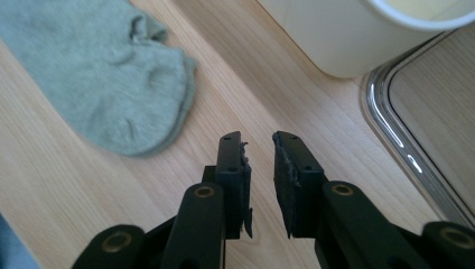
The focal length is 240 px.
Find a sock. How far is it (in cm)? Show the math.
Location: (112, 77)
Opposite edges: (51, 102), (147, 16)
Apparent span = sqrt((147 - 51)^2 + (102 - 16)^2) = 129 px
True span ≈ 8.8 cm
Depth = focal length * true span / apparent span = 240 * 8.8 / 129 = 16.4 cm
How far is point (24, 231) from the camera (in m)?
0.156
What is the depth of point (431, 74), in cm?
15.6
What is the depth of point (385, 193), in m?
0.151
